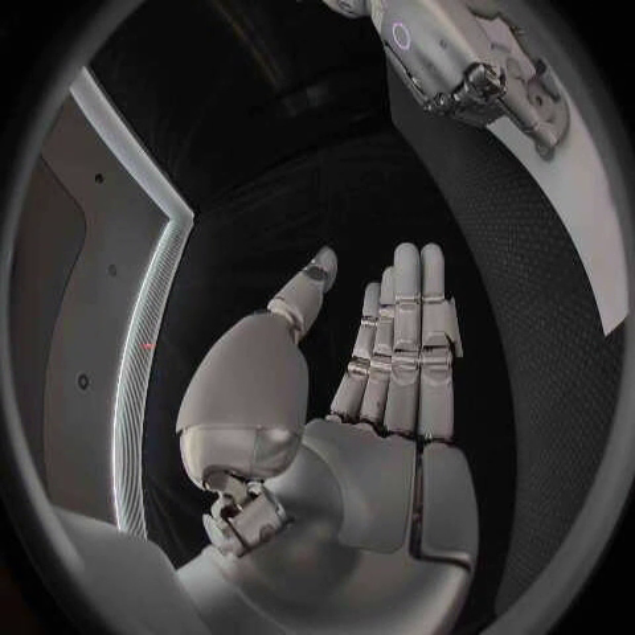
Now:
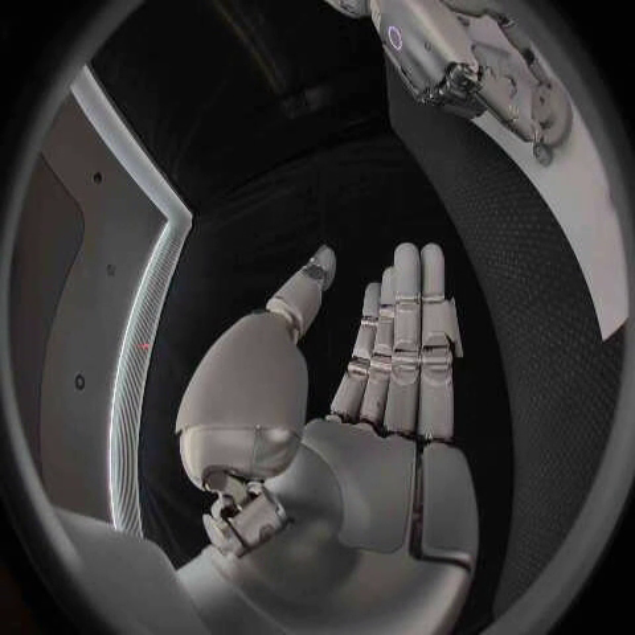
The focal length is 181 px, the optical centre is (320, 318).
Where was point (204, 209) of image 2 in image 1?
[205, 208]
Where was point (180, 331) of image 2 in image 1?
[182, 331]
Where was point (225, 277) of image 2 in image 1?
[226, 276]
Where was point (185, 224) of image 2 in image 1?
[187, 223]
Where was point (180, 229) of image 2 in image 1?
[182, 228]
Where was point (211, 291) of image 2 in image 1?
[212, 291]
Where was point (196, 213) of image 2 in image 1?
[197, 212]
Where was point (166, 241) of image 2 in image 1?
[167, 241]
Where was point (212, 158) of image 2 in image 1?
[212, 157]
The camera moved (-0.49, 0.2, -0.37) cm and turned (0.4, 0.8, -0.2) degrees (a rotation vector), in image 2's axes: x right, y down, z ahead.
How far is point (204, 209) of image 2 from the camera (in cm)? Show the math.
In image 1: (205, 208)
Lens distortion: too large to triangulate
Estimated depth ≈ 131.7 cm
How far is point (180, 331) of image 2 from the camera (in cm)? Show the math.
In image 1: (182, 331)
Lens distortion: too large to triangulate
Estimated depth ≈ 80.4 cm
